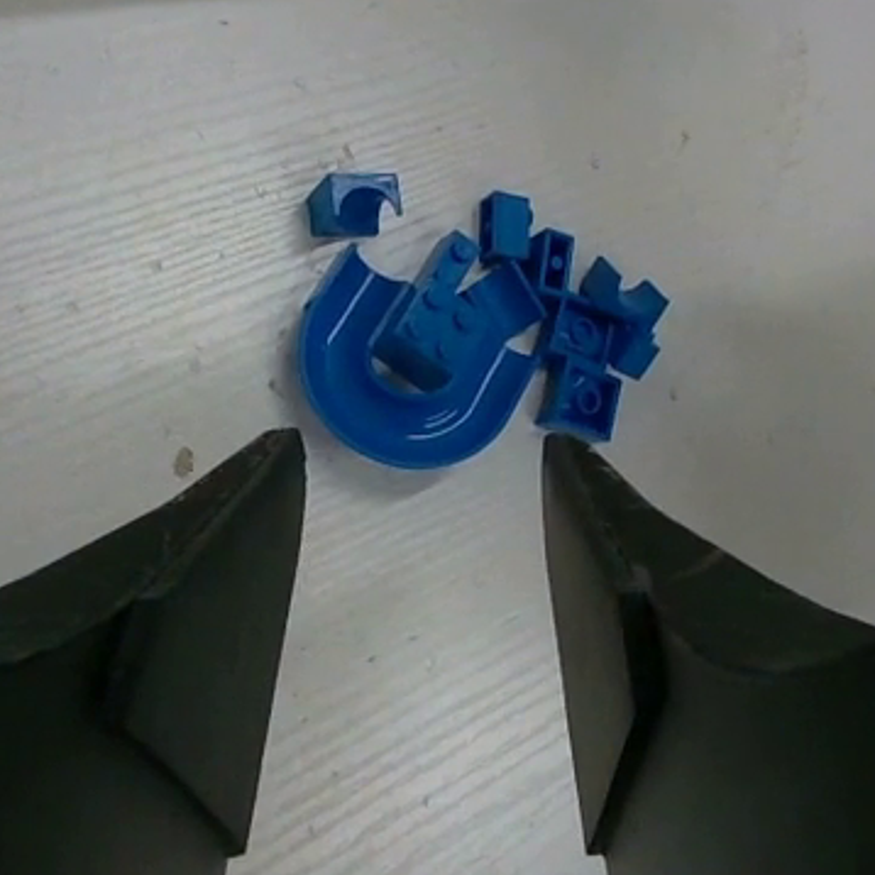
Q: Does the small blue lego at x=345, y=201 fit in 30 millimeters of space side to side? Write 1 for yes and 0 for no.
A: 1
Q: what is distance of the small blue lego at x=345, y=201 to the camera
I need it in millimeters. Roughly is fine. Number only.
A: 203
